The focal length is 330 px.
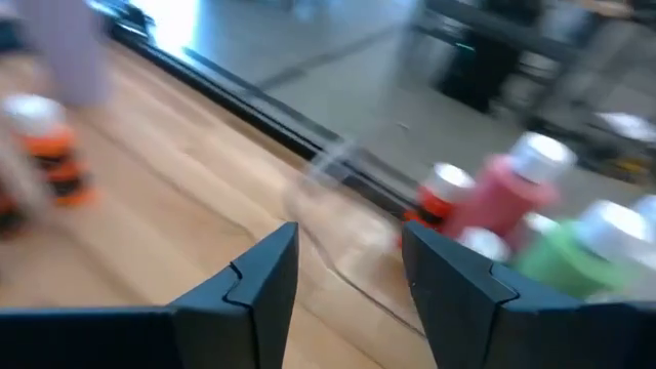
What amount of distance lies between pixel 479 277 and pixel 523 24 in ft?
9.57

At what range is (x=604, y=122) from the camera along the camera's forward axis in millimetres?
2531

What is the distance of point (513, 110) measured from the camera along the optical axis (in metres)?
2.63

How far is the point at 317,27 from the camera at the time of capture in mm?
3026

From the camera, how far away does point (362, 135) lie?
1977mm

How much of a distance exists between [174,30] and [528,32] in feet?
8.15

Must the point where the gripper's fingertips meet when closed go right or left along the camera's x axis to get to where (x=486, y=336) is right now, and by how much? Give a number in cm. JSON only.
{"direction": "right", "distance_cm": 2.1}

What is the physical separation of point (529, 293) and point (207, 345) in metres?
0.06

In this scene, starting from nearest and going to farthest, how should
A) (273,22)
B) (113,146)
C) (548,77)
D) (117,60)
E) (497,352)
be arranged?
(497,352) → (113,146) → (117,60) → (548,77) → (273,22)

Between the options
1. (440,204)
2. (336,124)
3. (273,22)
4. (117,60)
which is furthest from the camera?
(273,22)

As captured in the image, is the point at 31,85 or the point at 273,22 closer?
the point at 31,85

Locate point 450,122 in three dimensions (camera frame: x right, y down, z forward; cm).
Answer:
(85.7, -40.6, 230.0)

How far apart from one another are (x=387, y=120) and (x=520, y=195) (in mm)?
1988

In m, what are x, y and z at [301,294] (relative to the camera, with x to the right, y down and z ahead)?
(-0.022, 0.100, 0.294)

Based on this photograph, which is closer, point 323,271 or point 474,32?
point 323,271

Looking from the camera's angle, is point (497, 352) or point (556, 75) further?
point (556, 75)

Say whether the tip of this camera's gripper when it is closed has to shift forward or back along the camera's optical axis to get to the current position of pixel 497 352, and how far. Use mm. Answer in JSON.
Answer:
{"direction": "back", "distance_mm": 47}

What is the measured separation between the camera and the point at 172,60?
0.49 meters

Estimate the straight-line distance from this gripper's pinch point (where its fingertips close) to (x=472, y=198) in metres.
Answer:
0.19

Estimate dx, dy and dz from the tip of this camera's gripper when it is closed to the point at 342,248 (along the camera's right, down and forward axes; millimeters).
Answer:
(6, 50, 228)

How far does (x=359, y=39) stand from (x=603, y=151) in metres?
2.12

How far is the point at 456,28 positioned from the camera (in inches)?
108.42

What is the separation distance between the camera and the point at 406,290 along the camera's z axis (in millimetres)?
318

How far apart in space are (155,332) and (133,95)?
48.7 centimetres

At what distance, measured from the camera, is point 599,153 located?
7.849 ft

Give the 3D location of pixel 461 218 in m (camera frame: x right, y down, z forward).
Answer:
(0.110, 0.031, 0.271)

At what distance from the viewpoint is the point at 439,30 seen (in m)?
2.72
